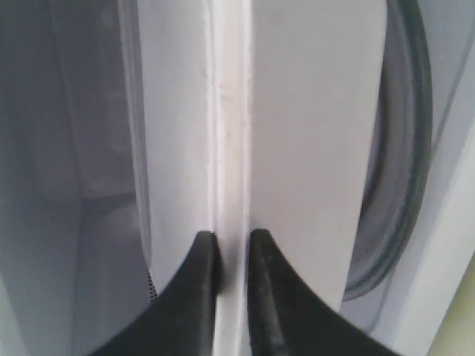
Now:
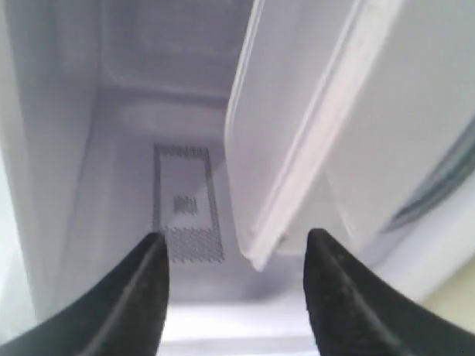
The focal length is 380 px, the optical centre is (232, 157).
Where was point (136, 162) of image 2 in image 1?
[130, 263]
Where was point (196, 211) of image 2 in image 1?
hidden
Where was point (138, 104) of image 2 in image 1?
[123, 205]
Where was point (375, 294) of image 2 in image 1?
on the gripper
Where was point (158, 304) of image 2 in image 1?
on the gripper
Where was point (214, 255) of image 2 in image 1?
hidden
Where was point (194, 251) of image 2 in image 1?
hidden
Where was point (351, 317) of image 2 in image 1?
on the gripper
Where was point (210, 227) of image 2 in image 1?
hidden
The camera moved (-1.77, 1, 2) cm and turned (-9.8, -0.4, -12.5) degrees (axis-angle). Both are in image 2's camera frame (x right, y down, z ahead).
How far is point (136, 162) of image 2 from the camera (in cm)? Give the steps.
Match in image 1: (130, 263)
Lens distortion: small
Without the rotation = (130, 263) rotated by (9.8, 0.4, 12.5) degrees = (123, 173)
Disparity in x = 123 - 136 = -13 px
Pixels from centre = 123 - 232 = -109 px
Depth = (focal length · move right - pixels from centre · move ahead) / disparity = (380 · (-1.77) - (-109) · 2) / (-13) = (-672.6 - (-218)) / (-13) = -454.6 / (-13) = 35.0 cm
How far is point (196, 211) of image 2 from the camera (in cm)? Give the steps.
Match in image 1: hidden, so can't triangulate
Estimated depth ≈ 32.9 cm
